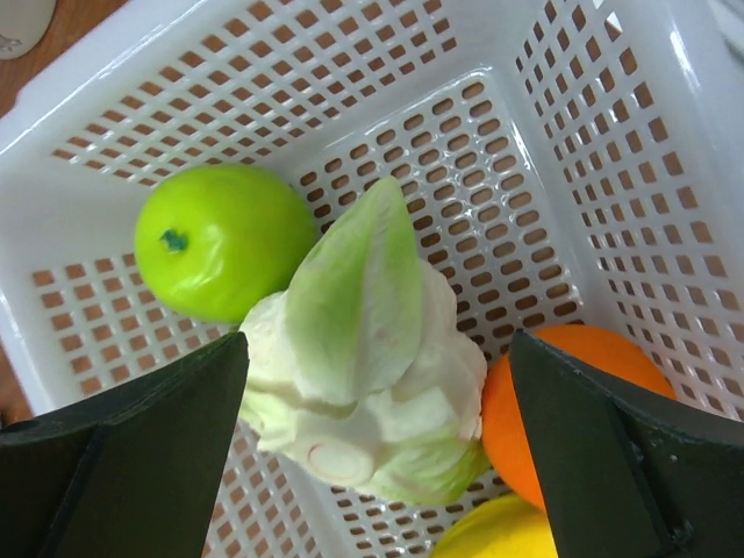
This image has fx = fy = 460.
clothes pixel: Not in the image
the orange distance to camera: 17.8 cm
cabbage in frame: Yes
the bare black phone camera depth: Not in view
pixel of the apple: (222, 238)
